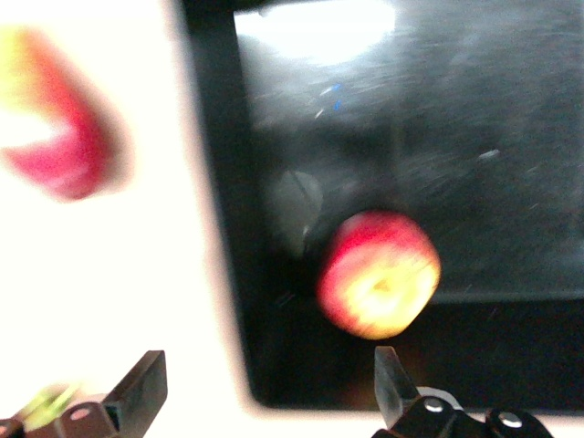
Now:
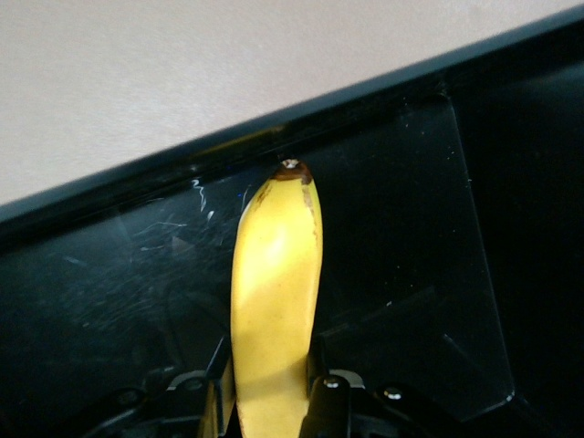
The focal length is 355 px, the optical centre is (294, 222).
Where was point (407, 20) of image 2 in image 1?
out of view
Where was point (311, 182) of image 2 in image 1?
out of view
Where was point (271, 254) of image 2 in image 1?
out of view
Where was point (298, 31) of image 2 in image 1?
out of view
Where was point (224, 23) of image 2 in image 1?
out of view
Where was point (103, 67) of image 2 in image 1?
out of view
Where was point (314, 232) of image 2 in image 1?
out of view
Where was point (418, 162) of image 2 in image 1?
out of view
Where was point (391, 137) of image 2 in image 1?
out of view
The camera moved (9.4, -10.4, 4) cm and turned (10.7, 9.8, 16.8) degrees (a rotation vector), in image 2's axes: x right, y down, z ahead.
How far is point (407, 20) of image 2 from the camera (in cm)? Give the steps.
In image 1: out of view, so can't triangulate
Depth ≈ 19.2 cm
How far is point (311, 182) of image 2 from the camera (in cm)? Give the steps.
In image 1: out of view, so can't triangulate
Depth ≈ 13.5 cm
